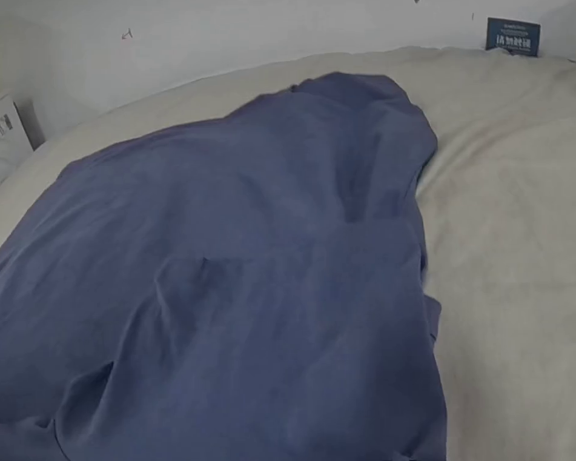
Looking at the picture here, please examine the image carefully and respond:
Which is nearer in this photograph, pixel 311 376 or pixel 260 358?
pixel 311 376

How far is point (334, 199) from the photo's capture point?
10.36 inches

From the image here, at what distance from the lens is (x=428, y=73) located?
1.849 feet

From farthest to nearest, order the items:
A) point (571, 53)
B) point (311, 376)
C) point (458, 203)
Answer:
1. point (571, 53)
2. point (458, 203)
3. point (311, 376)

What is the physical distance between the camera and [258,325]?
19.8cm

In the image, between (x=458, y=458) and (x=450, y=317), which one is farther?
(x=450, y=317)

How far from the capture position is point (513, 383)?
0.122m

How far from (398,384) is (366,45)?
111.4 cm

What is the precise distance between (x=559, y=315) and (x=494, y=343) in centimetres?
4.6

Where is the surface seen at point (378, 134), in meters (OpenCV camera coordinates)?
(0.082, -0.096, 0.324)

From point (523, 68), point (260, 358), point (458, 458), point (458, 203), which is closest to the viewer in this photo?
point (458, 458)

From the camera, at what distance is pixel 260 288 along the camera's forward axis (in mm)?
218

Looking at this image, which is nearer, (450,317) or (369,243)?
(450,317)

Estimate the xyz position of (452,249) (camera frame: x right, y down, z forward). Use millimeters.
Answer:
(103, 9, 202)

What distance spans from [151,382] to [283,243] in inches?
4.90

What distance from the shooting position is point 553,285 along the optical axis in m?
0.158

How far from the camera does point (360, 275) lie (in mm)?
196

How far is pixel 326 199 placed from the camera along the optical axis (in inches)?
10.46

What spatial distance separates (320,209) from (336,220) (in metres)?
0.019

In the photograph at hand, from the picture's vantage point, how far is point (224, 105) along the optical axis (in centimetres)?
60.3

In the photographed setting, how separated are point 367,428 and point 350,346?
0.044m

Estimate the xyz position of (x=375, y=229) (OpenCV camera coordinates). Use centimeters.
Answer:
(5.7, -0.1, 22.4)

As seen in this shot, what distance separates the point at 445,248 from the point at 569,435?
0.448ft
